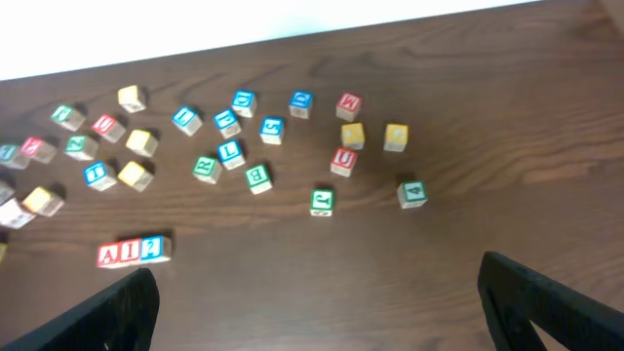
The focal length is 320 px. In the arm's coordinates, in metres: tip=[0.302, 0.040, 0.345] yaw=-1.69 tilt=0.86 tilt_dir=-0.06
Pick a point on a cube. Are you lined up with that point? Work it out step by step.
Cube: pixel (256, 175)
Going straight down, the gripper lands at: (326, 312)
Offset right in the picture ~ -0.097 m
Offset up in the picture ~ 0.183 m
Picture right, in the arm's axes = (cos(yaw), sin(yaw)) = (cos(-1.69), sin(-1.69)) = (-0.119, -0.993)
Picture up, in the arm's axes = (-sin(yaw), cos(yaw)) = (0.993, -0.119)
Move = offset right * picture right + offset up * picture up = -0.097 * (-0.119, -0.993) + 0.183 * (0.993, -0.119) = (0.193, 0.075) m
New position = tip + move = (0.302, 0.040) + (0.193, 0.075) = (0.495, 0.115) m
Length of the move = sqrt(0.193**2 + 0.075**2) = 0.207 m
Lined up (within 0.02 m)? 0.207 >= 0.02, so no
